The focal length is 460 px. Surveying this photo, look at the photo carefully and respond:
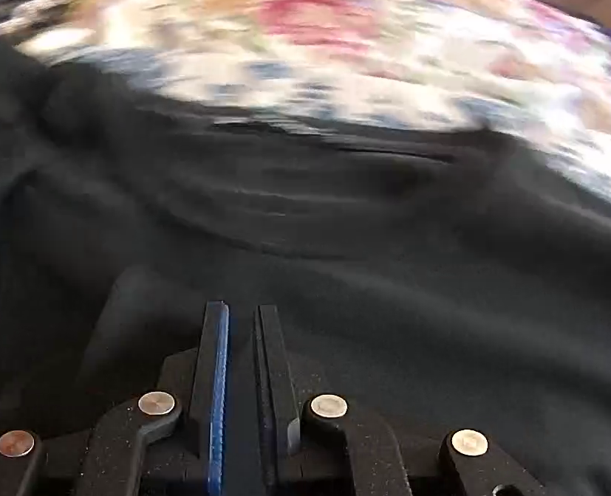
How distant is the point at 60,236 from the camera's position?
159 mm

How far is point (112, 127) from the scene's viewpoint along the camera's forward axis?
0.632ft

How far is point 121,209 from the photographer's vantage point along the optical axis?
0.563ft

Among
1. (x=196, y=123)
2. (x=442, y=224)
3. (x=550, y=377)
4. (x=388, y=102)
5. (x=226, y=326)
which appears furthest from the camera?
(x=388, y=102)

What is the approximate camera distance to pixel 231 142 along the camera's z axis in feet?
0.656

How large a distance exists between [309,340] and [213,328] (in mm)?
49

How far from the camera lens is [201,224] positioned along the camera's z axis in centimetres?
16.9

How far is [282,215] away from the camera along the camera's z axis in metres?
0.175

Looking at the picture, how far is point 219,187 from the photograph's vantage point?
0.183 m

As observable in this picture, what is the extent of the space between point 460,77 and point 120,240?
0.758 m

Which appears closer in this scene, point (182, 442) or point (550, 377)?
point (182, 442)

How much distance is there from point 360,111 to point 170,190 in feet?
0.358

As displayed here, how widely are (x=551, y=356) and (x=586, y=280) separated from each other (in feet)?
0.136

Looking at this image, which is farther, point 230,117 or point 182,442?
point 230,117

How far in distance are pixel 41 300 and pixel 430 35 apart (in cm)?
92.1

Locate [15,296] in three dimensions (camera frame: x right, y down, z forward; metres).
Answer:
(-0.105, 0.020, 0.141)

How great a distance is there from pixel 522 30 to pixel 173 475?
1.137 meters

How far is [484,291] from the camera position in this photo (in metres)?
0.159

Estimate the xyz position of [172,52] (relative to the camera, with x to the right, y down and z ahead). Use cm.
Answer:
(-8.2, -12.4, 26.1)

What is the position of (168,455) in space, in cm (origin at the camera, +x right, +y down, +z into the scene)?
(-2.2, 3.6, 7.0)

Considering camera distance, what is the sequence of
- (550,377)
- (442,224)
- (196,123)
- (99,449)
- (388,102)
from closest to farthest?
(99,449)
(550,377)
(442,224)
(196,123)
(388,102)

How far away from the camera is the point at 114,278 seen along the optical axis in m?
0.150

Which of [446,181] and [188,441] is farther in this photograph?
[446,181]
